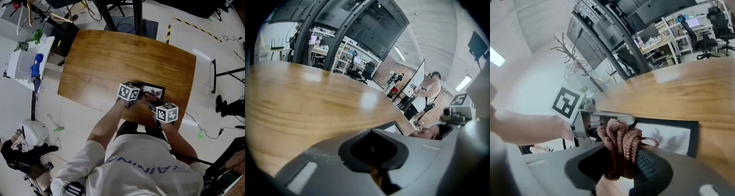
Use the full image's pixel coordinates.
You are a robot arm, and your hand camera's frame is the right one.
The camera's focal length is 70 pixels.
line length pixel (576,111) to the bunched cloth located at (619,146):
11 cm
pixel (616,37) distance from lens:
49 cm
range pixel (634,95) to pixel (616,37):
48 cm
